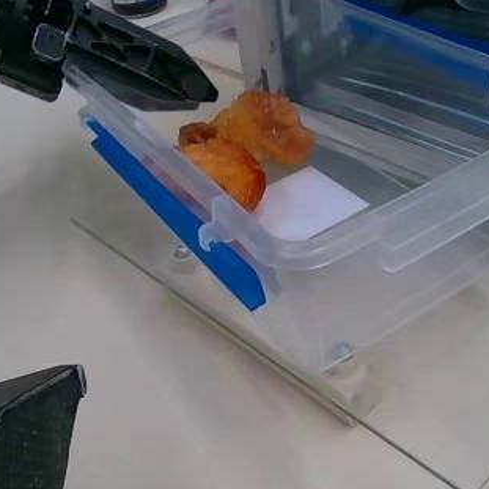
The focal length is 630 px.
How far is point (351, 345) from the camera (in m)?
0.246
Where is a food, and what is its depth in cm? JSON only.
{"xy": [224, 159], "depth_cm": 28.8}
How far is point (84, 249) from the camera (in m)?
0.362
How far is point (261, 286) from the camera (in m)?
0.211
